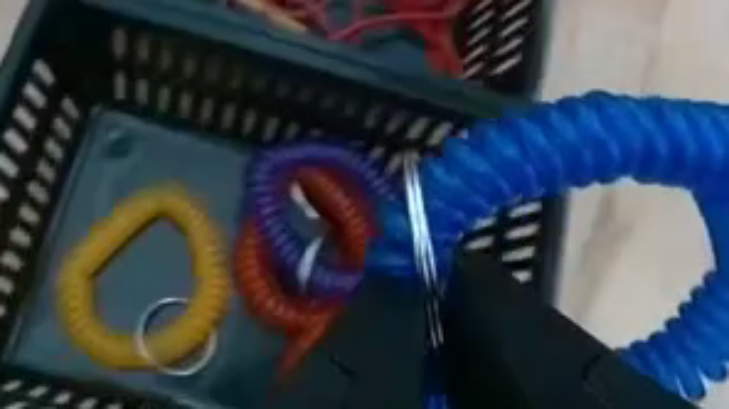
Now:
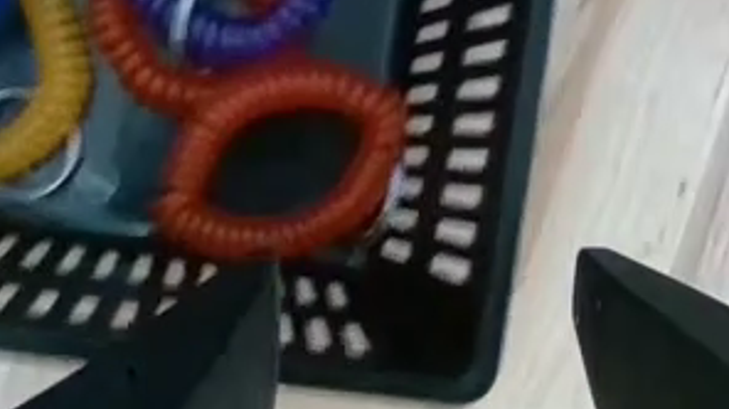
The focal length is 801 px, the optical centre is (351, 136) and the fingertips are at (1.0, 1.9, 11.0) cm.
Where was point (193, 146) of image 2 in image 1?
[298, 354]
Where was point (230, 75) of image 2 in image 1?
[330, 305]
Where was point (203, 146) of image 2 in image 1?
[302, 354]
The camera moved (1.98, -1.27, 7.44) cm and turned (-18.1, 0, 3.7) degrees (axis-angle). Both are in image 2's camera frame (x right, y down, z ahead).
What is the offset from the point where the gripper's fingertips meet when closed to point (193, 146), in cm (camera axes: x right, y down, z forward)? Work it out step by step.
Same point in image 1: (298, 354)
Lens distortion: small
With the camera's turn undone = (298, 354) rotated by (18.1, 0, -3.7) degrees = (305, 99)
Shift in x = 305 - 193 = 112 px
Pixels from centre = 305 - 351 = -46 px
Depth = (focal length * move right - pixels from centre * move ahead) / shift = (801 * 1.98 - (-46) * 7.44) / 112 = (1585.98 - (-342.24)) / 112 = 1928.22 / 112 = 17.2 cm
Right of the camera = (x - centre x) * depth / focal length = (193 - 351) * 17.2 / 801 = -3.4 cm
Down from the camera = (y - centre y) * depth / focal length = (146 - 136) * 17.2 / 801 = 0.2 cm
Offset = (right, down, depth) - fingertips = (-3.4, 0.2, 17.2) - (1.0, 1.9, 11.0) = (-4.4, -1.7, 6.2) cm
Between the fingers? no
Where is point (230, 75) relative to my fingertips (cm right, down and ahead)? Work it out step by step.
Same point in image 1: (330, 305)
Lens distortion: small
With the camera's turn undone = (330, 305) rotated by (18.1, 0, -3.7) degrees = (333, 50)
Shift in x = 333 - 230 = 103 px
Pixels from centre = 333 - 351 = -18 px
Depth = (focal length * move right - pixels from centre * move ahead) / shift = (801 * 1.98 - (-18) * 7.44) / 103 = (1585.98 - (-133.92)) / 103 = 1719.9 / 103 = 16.7 cm
Right of the camera = (x - centre x) * depth / focal length = (230 - 351) * 16.7 / 801 = -2.5 cm
Down from the camera = (y - centre y) * depth / focal length = (75 - 136) * 16.7 / 801 = -1.3 cm
Offset = (right, down, depth) - fingertips = (-2.5, -1.3, 16.7) - (1.0, 1.9, 11.0) = (-3.5, -3.2, 5.7) cm
Between the fingers? no
